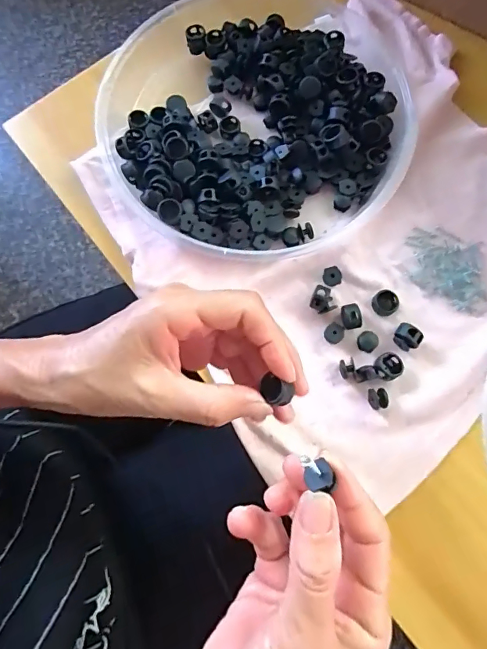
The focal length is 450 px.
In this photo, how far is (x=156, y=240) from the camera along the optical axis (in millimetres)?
328

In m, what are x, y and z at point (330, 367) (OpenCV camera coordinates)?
(0.060, 0.027, 0.316)

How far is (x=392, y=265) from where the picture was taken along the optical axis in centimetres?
32.3

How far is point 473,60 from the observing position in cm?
35.1

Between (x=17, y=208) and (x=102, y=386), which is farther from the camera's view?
(x=17, y=208)

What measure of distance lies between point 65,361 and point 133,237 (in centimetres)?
12.4

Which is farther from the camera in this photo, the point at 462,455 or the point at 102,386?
the point at 462,455

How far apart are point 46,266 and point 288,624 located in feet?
2.734

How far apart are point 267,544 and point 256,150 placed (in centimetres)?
26.4

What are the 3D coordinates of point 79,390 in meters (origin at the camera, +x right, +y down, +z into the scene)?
(-0.083, 0.032, 0.234)

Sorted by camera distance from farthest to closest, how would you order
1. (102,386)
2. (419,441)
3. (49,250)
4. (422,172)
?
(49,250), (422,172), (419,441), (102,386)

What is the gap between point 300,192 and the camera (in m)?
0.329

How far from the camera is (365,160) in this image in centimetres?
32.4

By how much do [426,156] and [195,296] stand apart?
23.1cm

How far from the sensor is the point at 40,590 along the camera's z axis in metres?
0.298

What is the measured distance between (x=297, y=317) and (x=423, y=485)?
13.2 centimetres

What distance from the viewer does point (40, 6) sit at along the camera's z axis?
986 mm

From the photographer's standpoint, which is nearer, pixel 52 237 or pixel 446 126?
pixel 446 126

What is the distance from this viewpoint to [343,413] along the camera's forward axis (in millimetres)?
311

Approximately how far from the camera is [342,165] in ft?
1.072

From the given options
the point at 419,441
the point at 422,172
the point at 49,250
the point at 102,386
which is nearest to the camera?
the point at 102,386

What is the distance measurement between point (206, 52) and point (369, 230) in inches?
8.18

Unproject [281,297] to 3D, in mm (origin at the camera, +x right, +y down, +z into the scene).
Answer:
(28, -21, 324)
